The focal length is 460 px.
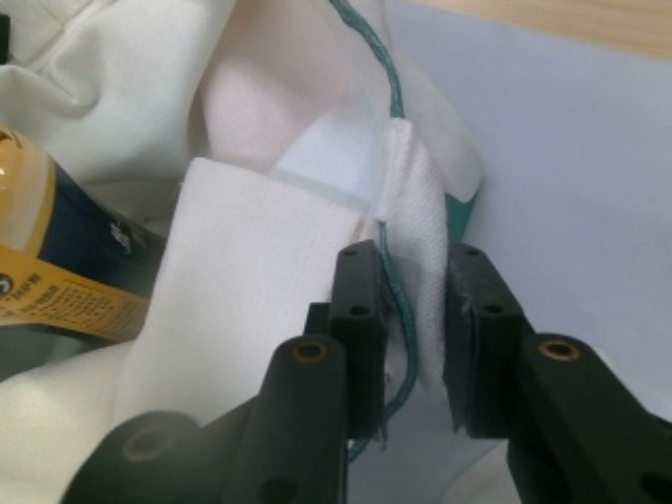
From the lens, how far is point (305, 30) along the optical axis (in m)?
0.176

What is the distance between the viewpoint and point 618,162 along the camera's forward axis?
204mm

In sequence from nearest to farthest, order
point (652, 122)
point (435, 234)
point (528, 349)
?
1. point (528, 349)
2. point (435, 234)
3. point (652, 122)

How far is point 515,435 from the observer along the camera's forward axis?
0.077 meters

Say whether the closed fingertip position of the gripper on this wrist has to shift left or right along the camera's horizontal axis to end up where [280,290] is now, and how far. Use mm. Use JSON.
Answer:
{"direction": "left", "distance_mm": 34}

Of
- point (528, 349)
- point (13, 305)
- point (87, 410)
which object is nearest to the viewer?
point (528, 349)

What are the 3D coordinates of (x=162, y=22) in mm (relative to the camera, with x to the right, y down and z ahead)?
(-64, -85, 173)

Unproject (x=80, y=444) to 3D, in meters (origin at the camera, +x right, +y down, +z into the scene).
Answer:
(-0.088, 0.066, 0.164)

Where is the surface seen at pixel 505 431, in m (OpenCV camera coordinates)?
(0.031, 0.033, 0.082)

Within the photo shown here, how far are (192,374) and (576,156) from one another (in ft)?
0.634

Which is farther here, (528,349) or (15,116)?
(15,116)

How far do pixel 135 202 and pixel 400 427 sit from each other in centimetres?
15.8

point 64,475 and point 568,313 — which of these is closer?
point 64,475

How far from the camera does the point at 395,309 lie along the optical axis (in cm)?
10.5

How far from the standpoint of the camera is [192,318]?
0.151m

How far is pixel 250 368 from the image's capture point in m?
0.134

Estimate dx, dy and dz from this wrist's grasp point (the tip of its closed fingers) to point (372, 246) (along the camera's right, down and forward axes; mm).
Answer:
(-8, -8, 2)

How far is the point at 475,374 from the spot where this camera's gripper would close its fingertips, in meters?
0.036

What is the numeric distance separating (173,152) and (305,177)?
6.4cm

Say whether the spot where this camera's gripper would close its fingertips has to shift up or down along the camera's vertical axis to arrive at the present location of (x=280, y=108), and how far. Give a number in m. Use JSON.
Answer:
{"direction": "up", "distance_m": 0.064}

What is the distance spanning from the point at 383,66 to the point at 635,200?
13.0 cm

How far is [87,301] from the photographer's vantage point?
16.3 cm

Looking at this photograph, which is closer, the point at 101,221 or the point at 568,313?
the point at 101,221

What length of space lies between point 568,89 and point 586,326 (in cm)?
12.5

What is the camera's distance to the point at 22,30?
0.201 metres

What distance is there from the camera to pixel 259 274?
0.492 feet

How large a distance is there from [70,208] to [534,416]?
0.477 feet
